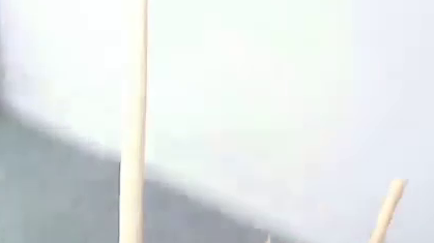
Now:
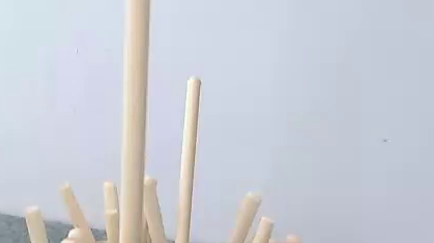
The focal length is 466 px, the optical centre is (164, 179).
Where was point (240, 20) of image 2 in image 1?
[432, 54]
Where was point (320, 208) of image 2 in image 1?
out of view
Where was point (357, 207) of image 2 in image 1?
out of view
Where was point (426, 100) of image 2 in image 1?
out of view
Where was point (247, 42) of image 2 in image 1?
[432, 76]
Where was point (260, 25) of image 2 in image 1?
out of view
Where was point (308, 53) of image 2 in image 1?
out of view
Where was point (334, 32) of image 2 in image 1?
out of view
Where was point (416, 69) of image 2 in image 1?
out of view
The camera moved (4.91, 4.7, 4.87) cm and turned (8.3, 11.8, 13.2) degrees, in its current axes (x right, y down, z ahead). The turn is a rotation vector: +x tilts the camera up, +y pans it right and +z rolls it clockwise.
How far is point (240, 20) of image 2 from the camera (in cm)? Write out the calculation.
In image 1: (432, 54)
Lens distortion: small
Without the rotation = (432, 54) rotated by (-8.3, -11.8, -13.2) degrees = (287, 90)
Disparity in y = 90 - 20 = 70 px
Pixels from centre = 90 - 179 = -89 px
Depth = (focal length * move down - pixels from centre * move ahead) / disparity = (466 * 4.7 - (-89) * 4.87) / 70 = (2190.2 - (-433.43)) / 70 = 2623.63 / 70 = 37.5 cm
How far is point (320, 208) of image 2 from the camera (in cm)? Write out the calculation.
In image 1: out of view, so can't triangulate
Estimated depth ≈ 43.6 cm
